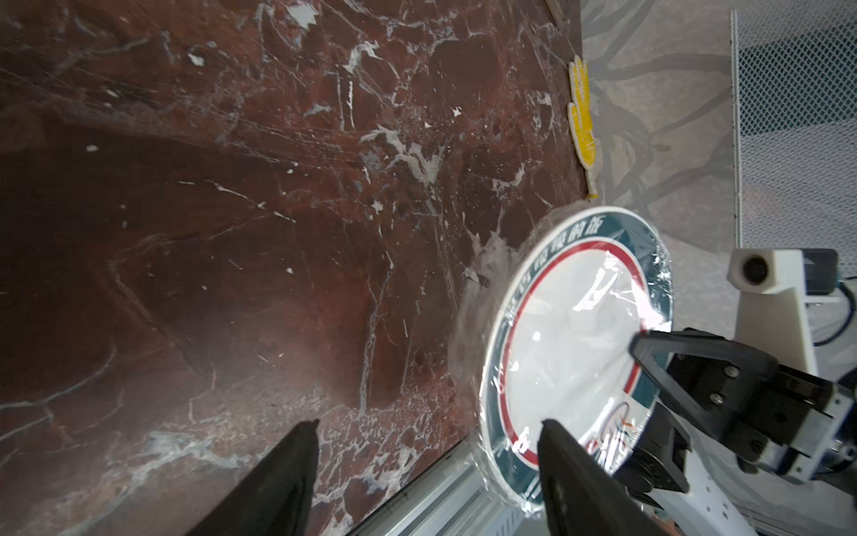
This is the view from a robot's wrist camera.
Prompt: Looking at the image, is the plastic wrap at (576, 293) situated on the gripper's left or right? Answer in a sentence.
Response: I'd say right.

Prompt: What forward distance along the tool axis separates the fingertips from the plastic wrap in centimeters? Round it. Tell me briefly.
Response: Close to 10 cm.

